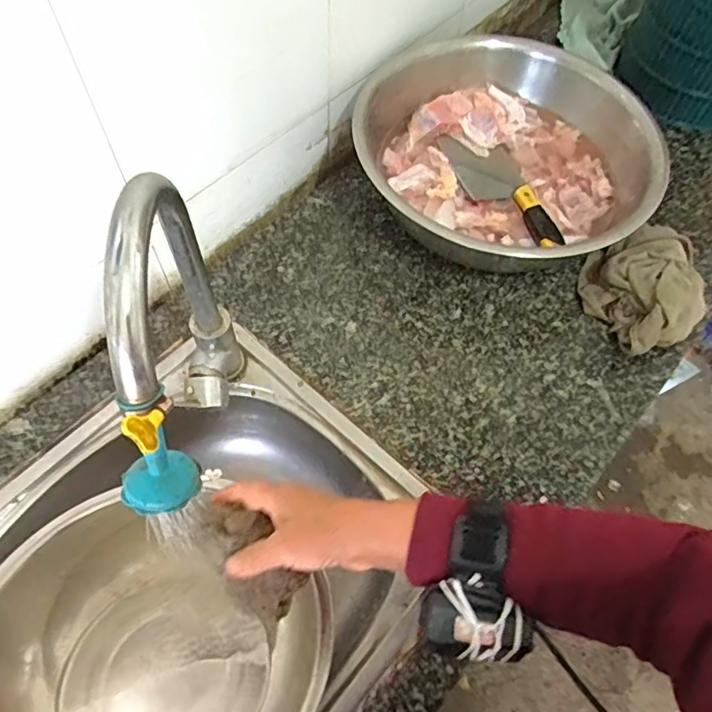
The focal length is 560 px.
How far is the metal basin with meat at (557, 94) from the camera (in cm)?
72.6
